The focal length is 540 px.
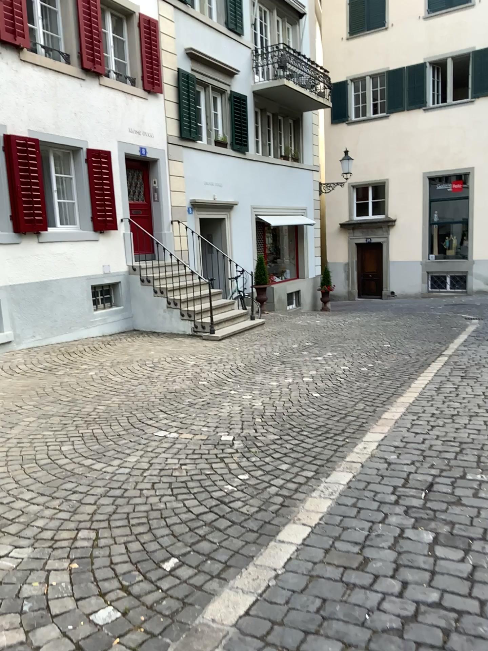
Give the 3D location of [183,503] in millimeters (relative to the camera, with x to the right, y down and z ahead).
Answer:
(-352, 1020, 3064)

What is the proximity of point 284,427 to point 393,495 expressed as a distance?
143cm

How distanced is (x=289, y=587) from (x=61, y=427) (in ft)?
8.95

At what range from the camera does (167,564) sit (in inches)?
95.7

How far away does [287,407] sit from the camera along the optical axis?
496 cm

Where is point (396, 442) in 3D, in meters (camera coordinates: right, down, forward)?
(1.11, 0.87, 3.95)

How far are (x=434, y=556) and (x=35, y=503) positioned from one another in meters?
2.11

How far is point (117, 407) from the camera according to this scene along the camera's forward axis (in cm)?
496

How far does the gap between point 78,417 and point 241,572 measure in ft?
8.83

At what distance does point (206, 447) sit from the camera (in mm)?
3967

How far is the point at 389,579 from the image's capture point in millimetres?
2262

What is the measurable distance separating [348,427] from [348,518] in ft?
5.13

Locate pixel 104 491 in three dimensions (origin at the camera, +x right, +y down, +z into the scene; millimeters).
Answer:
(-839, 996, 3219)

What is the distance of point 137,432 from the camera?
169 inches

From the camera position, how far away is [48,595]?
220cm

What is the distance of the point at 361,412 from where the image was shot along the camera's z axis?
15.5 feet

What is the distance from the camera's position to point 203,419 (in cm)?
463
